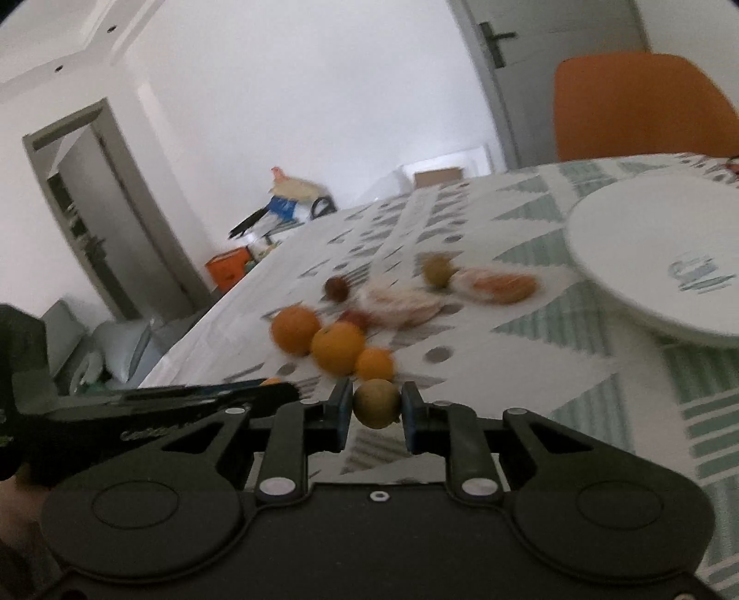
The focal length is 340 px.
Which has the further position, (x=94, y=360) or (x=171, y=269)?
(x=171, y=269)

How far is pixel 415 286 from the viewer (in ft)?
0.960

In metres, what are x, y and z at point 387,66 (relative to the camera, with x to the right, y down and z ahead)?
(0.033, -1.140, 1.360)

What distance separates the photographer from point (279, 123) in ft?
5.605

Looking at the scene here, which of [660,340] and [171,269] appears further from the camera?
[171,269]

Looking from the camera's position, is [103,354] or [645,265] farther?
[103,354]

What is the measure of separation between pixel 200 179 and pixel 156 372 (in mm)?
2280

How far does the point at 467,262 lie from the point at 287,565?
0.892ft

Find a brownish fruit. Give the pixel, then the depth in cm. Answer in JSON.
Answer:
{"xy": [377, 403], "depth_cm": 12.1}

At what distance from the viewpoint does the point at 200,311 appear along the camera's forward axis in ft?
8.687

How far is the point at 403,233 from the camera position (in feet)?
1.269

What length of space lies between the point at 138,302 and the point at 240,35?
2.488m

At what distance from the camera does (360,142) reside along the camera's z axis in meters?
1.658

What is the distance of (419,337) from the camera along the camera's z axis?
9.37 inches

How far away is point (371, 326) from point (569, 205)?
0.231m

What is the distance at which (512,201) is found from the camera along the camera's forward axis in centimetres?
35.1

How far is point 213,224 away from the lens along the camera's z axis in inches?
92.90

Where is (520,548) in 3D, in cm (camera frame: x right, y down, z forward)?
(2.1, 3.7, 4.0)
